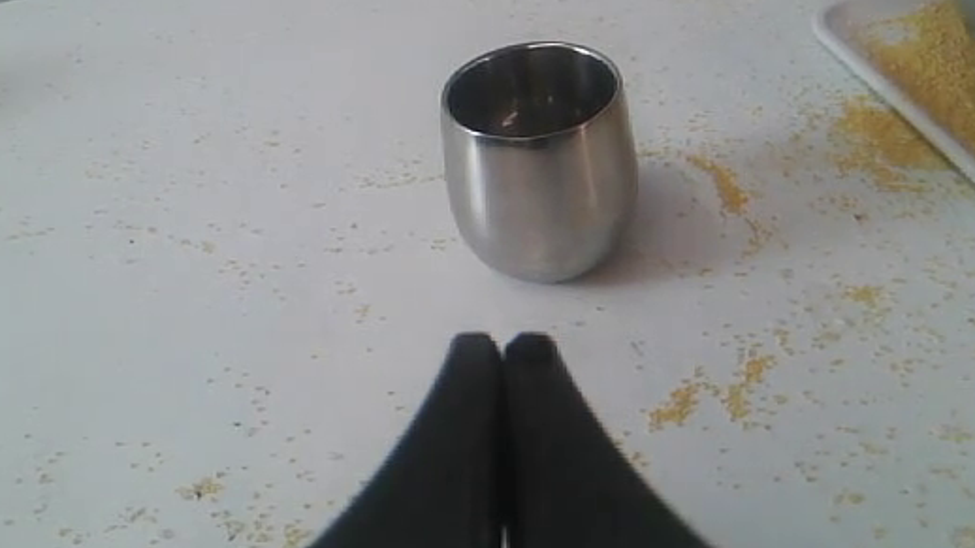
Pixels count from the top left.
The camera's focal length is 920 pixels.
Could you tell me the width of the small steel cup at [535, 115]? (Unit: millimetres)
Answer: 68 millimetres
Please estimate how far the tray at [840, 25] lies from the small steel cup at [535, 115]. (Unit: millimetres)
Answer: 207 millimetres
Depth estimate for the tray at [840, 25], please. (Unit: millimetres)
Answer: 483 millimetres
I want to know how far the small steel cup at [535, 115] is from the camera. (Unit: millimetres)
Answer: 367 millimetres
